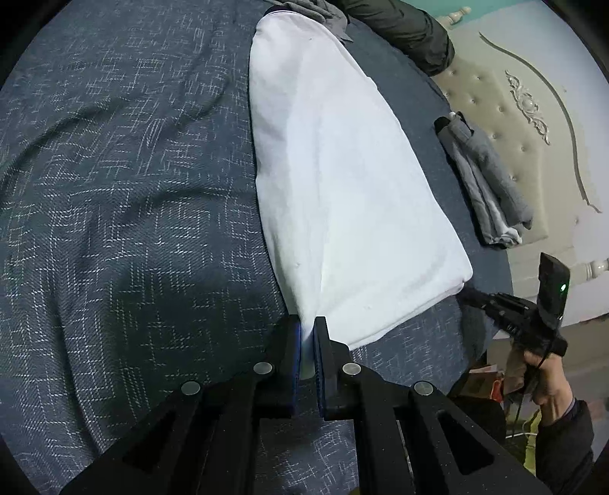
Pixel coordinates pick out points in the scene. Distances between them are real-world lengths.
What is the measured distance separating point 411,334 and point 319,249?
134 mm

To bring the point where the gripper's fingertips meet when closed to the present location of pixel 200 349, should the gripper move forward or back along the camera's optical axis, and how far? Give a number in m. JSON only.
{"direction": "back", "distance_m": 0.022}

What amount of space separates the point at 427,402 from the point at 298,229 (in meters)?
0.11

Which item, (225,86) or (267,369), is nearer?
(267,369)

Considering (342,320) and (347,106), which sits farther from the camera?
(347,106)

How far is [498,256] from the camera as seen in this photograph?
527 millimetres

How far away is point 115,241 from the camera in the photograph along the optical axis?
93 mm

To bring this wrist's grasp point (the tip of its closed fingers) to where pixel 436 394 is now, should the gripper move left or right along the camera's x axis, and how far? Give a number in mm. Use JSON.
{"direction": "right", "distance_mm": 44}

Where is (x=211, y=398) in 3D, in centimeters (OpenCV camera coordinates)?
(-3.1, 4.7, 6.4)

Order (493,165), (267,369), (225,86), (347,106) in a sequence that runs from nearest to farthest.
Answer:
(267,369)
(225,86)
(347,106)
(493,165)

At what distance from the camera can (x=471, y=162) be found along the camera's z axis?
0.40 m

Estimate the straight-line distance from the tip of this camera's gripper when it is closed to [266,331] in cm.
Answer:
2.3

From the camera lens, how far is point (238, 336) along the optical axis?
123 millimetres

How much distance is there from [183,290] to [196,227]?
0.118 ft

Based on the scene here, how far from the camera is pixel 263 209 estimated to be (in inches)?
5.76

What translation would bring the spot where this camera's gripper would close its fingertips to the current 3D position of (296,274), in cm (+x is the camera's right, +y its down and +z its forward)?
(-0.4, -2.6, 0.3)

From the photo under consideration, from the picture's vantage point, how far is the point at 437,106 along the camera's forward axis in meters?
0.65

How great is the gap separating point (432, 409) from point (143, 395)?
0.416 feet

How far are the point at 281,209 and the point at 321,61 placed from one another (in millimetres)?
215

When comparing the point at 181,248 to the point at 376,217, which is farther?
the point at 376,217

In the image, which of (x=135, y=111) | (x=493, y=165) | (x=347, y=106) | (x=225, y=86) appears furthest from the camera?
(x=493, y=165)

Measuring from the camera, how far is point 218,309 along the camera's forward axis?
0.392 feet

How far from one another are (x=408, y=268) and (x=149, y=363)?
20.2cm

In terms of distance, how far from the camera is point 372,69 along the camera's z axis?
0.38m

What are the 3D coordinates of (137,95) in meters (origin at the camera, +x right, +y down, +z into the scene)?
(-0.122, -0.121, 0.108)

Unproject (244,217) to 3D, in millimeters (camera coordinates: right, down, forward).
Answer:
(-37, -26, 143)

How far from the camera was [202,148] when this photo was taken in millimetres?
138
